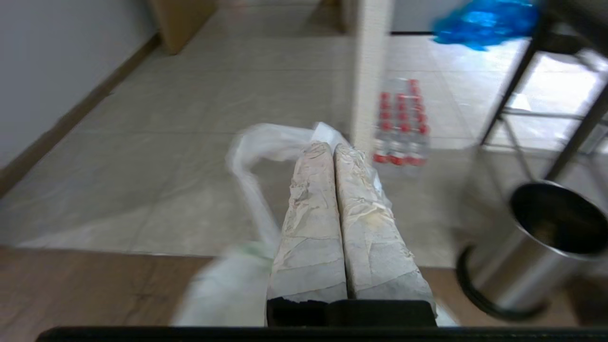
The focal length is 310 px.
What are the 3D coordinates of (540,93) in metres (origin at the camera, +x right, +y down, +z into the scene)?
(1.201, -0.406, 1.536)

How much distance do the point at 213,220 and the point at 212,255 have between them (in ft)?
0.457

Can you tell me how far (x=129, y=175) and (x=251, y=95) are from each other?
71.1cm

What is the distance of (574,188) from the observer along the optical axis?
107.6 cm

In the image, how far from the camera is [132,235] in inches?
39.58

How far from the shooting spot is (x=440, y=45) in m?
1.982

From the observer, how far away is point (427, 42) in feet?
6.605

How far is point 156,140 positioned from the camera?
1.363 m

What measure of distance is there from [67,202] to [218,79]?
3.199ft

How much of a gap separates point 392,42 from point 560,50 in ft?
3.233

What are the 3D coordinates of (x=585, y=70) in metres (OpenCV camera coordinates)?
(1.569, -0.574, 1.690)

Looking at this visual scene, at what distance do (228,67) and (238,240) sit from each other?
1251mm

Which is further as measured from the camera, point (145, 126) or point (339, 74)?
point (339, 74)

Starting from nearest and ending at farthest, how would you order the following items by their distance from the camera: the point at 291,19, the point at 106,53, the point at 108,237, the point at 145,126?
the point at 108,237
the point at 145,126
the point at 106,53
the point at 291,19

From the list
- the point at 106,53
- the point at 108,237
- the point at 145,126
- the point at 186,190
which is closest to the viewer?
the point at 108,237

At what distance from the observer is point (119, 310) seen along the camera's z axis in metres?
0.831

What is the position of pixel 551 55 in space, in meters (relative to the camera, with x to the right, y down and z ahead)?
(1.479, -0.706, 1.810)

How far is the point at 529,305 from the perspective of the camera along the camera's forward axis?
74.1cm

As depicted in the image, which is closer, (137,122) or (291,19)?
(137,122)

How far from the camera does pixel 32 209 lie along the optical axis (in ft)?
3.611

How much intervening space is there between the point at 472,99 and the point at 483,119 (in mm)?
162

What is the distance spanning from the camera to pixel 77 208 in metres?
1.097

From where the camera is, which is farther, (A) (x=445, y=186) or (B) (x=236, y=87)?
(B) (x=236, y=87)
